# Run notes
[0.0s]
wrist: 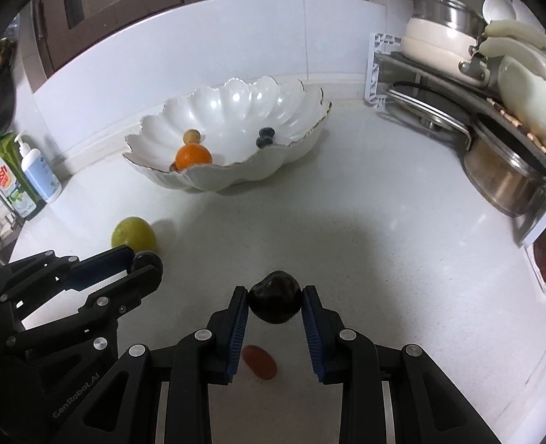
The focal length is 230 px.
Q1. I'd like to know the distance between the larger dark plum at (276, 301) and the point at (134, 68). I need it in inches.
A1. 18.0 inches.

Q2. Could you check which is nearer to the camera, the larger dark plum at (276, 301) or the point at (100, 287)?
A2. The larger dark plum at (276, 301).

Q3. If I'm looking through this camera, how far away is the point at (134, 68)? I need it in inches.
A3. 11.3 inches.

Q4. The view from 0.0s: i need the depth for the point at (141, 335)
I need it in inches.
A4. 6.2 inches.

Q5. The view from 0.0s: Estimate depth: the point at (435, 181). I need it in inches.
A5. 9.8 inches.

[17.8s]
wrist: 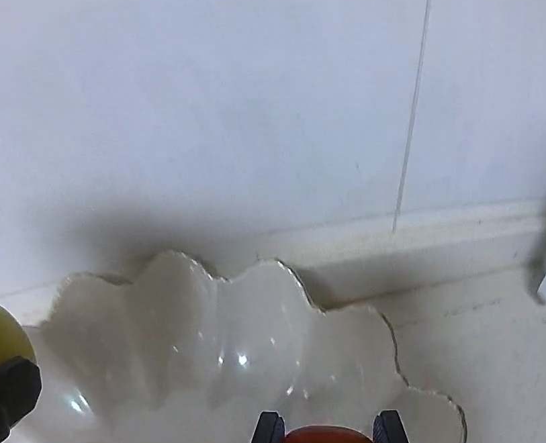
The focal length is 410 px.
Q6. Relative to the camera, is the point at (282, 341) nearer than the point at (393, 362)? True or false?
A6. False.

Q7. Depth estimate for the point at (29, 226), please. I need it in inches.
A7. 8.6 inches.

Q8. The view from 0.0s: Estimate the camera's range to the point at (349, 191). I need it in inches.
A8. 9.7 inches.

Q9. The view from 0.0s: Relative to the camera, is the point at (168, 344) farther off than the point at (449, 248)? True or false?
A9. False.

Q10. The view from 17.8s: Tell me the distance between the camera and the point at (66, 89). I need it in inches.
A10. 7.1 inches.

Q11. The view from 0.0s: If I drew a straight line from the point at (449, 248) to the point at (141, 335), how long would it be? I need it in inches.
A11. 12.4 inches.

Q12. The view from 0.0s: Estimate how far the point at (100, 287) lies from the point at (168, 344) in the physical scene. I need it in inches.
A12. 4.5 inches.

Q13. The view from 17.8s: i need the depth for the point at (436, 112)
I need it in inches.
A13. 9.0 inches.

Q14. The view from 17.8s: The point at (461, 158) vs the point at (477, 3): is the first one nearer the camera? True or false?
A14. False.

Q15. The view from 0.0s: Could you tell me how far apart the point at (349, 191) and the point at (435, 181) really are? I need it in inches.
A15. 5.4 inches.

